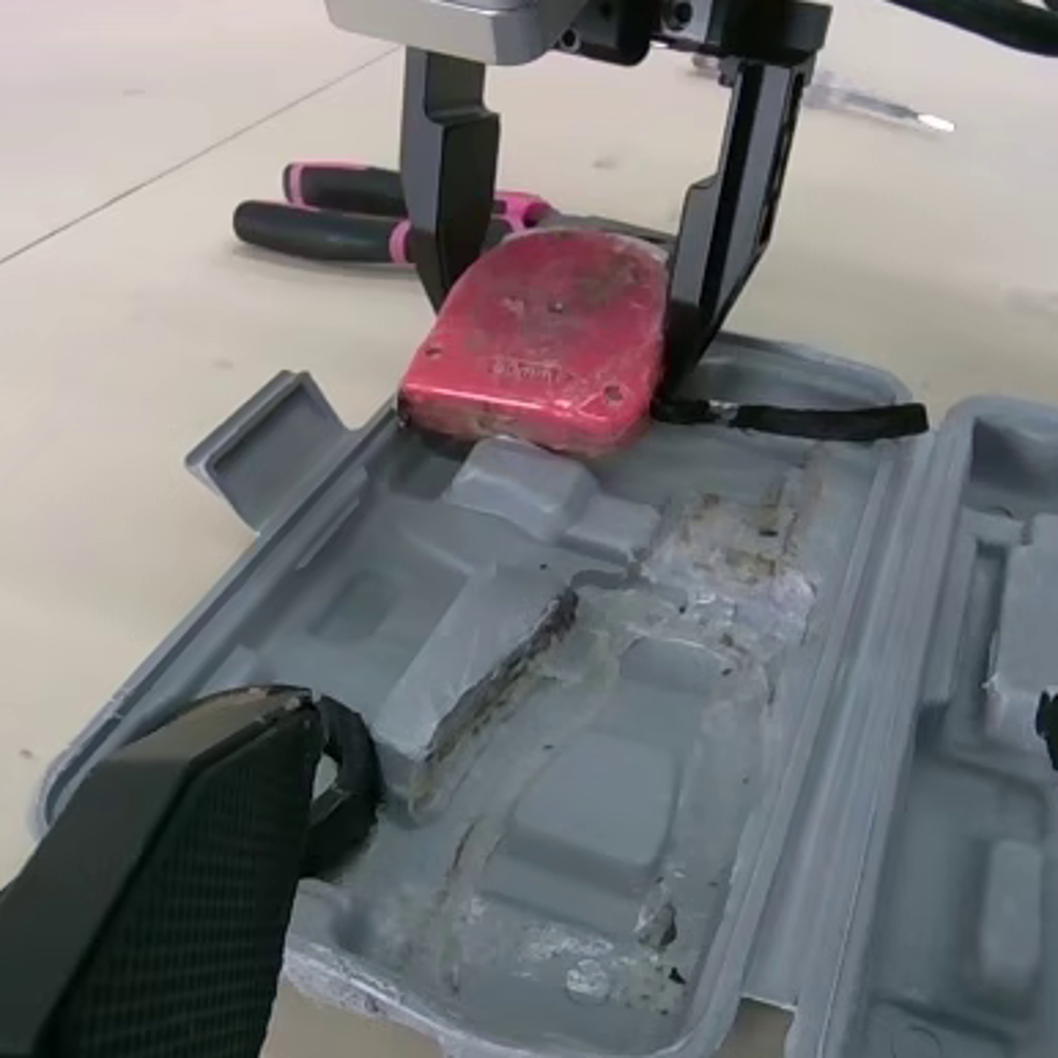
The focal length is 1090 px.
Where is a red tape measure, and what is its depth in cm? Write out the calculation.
Location: (544, 327)
Opposite edges: (436, 320), (661, 351)
Span in the image = √((661 − 436)² + (351 − 320)²) = 227 px
True span ≈ 5.6 cm
Depth = focal length × true span / span in the image = 1090 × 5.6 / 227 = 26.9 cm
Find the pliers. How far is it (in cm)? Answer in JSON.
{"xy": [346, 220], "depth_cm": 36.2}
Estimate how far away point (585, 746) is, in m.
0.204
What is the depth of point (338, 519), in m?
0.243
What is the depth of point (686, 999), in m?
0.166
